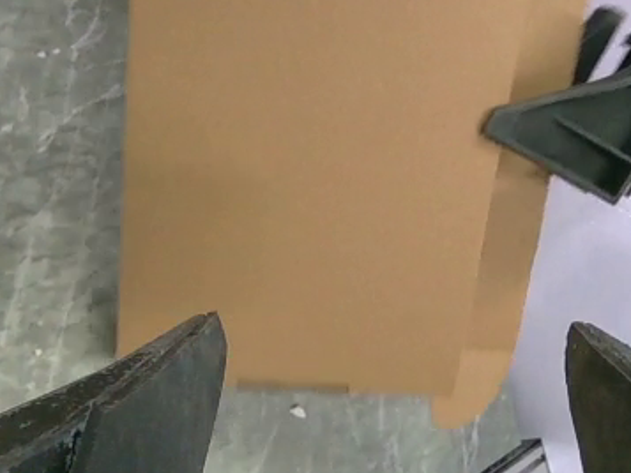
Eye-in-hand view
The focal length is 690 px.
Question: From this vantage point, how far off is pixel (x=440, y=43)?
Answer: It's 327 mm away.

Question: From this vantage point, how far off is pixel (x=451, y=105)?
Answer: It's 338 mm away.

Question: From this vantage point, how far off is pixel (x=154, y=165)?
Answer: It's 327 mm away.

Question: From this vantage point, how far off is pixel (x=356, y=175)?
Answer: It's 343 mm away.

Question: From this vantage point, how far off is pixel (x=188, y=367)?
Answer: It's 129 mm away.

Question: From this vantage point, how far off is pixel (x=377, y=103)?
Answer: It's 333 mm away.

